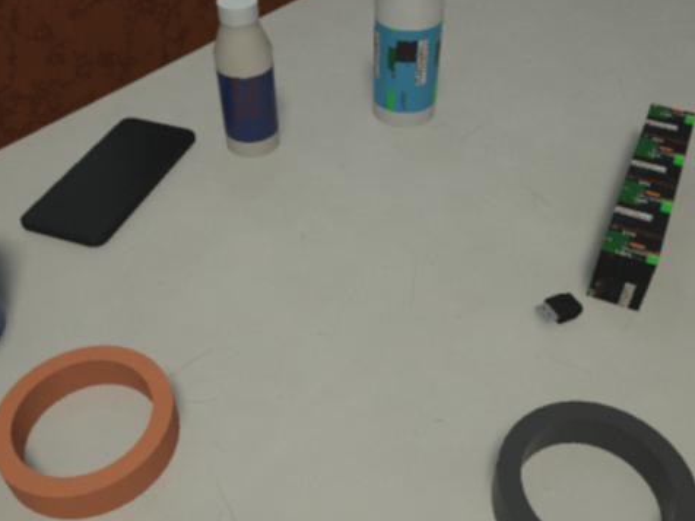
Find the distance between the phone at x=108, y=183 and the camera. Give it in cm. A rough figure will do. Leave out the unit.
58

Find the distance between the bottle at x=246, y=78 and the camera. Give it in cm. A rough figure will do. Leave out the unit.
56

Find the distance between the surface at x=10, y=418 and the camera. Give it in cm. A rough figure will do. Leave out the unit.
40

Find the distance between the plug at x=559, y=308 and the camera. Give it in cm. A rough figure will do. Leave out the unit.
47

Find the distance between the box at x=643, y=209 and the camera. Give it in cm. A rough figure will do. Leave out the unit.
49

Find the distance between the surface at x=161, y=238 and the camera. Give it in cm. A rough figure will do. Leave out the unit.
54

